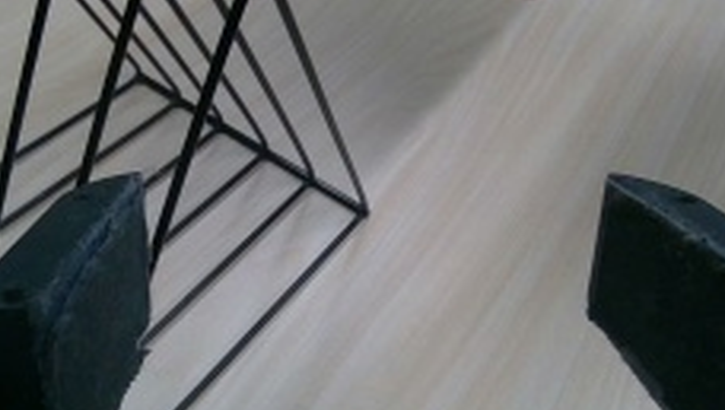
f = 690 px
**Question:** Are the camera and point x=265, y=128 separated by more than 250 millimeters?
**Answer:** yes

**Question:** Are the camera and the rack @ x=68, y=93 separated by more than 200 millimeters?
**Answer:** yes

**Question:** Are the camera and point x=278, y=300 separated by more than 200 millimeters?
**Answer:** yes

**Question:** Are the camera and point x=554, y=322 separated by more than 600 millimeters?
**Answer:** no

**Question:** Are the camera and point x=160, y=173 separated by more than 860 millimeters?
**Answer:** no

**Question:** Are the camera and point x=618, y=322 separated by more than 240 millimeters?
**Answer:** no

